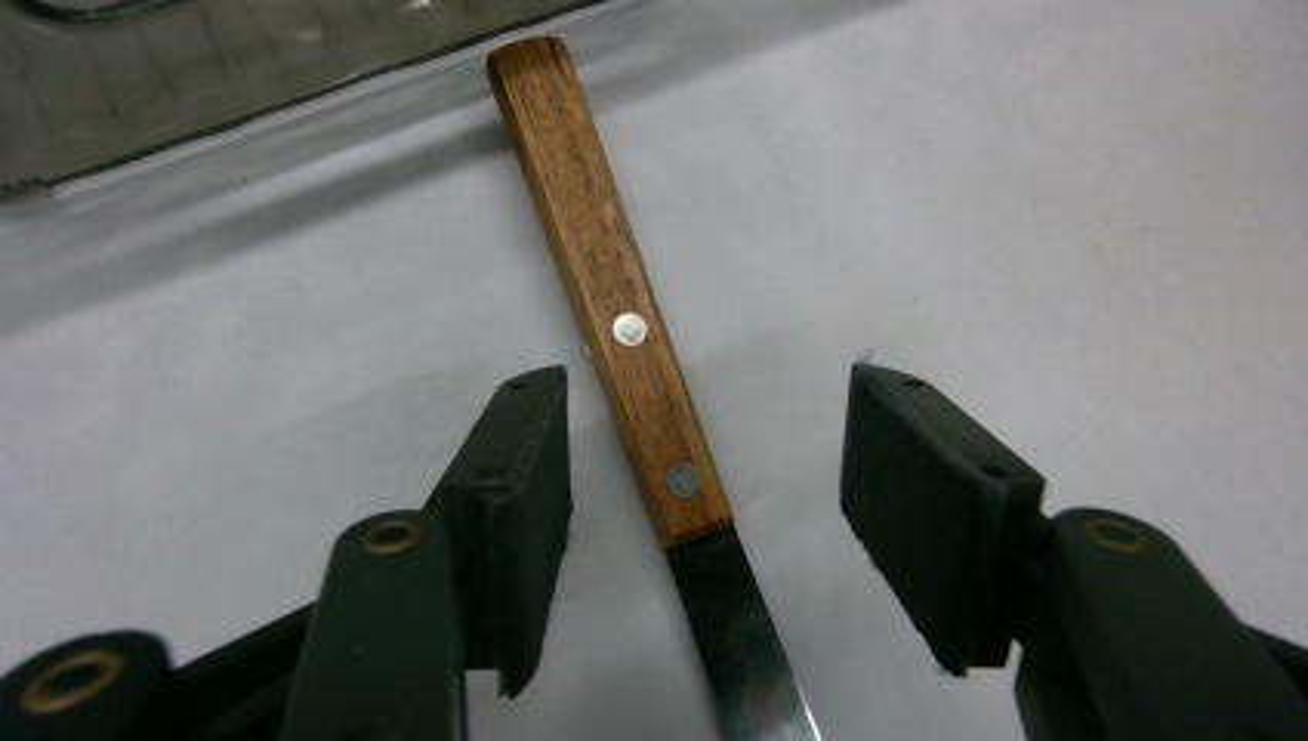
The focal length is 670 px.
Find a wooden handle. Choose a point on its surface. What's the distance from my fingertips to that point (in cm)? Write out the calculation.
Where the fingertips would meet: pixel (710, 415), depth ≈ 11.4 cm
Wooden handle: pixel (532, 75), depth ≈ 12.5 cm
Ahead = object depth − fingertip depth = 12.5 − 11.4 = 1.1 cm
Right of the fingertips ≈ -3.2 cm
Down from the fingertips ≈ -6.3 cm
Distance = √(ahead² + right² + down²) = √(1.1² + (-3.2)² + (-6.3)²) = 7.2 cm
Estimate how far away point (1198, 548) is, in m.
0.130
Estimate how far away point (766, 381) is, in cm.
12.9
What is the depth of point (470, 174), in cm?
13.4
